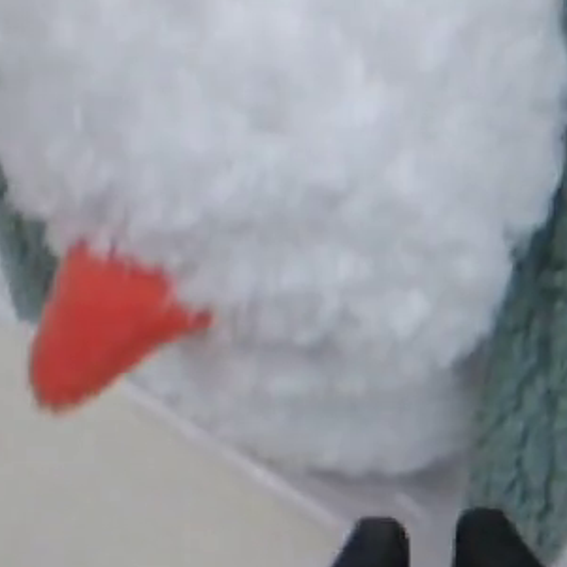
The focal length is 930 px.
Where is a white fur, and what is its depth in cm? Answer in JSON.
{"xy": [323, 134], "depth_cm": 13.2}
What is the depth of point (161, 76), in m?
0.129
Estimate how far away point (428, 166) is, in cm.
13.7
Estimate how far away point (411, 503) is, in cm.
29.4
